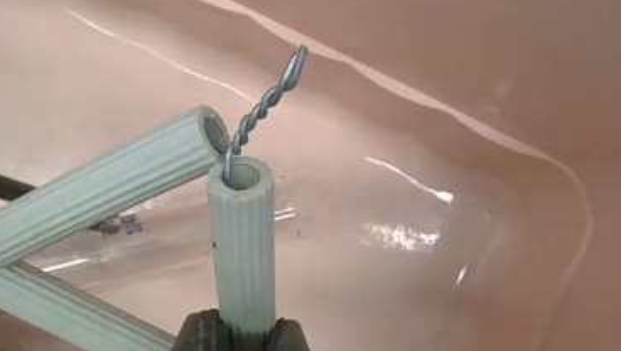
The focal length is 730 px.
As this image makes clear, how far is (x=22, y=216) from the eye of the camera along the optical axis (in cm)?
13.1

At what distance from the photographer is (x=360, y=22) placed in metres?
0.175

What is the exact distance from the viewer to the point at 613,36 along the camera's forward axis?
0.420 feet

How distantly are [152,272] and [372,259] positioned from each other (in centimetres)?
7.2

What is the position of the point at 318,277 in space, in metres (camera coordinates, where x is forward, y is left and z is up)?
(0.240, -0.002, -0.034)

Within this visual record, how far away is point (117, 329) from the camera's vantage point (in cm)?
14.4

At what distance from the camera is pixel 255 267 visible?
122mm

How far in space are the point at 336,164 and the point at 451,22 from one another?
9.5 centimetres

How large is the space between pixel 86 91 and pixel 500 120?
0.131m

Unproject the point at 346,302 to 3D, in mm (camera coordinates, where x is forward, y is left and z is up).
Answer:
(240, -12, -42)

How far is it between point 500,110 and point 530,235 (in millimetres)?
57

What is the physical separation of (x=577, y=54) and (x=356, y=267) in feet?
0.386

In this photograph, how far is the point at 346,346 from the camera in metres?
0.239

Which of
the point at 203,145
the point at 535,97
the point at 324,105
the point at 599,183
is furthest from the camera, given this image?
the point at 324,105

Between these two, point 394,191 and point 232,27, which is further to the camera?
point 394,191

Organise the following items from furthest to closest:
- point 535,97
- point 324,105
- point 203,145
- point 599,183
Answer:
point 324,105 > point 599,183 > point 535,97 > point 203,145

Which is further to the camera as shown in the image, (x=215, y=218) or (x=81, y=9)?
(x=81, y=9)

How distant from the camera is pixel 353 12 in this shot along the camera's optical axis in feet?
0.561

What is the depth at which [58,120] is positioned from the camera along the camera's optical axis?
23.9cm

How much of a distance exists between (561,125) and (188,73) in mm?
119

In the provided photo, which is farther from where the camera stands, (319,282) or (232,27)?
(319,282)

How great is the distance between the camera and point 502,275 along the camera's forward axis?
23.6 cm

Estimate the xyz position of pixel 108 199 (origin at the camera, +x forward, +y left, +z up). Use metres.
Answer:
(0.126, 0.035, -0.004)
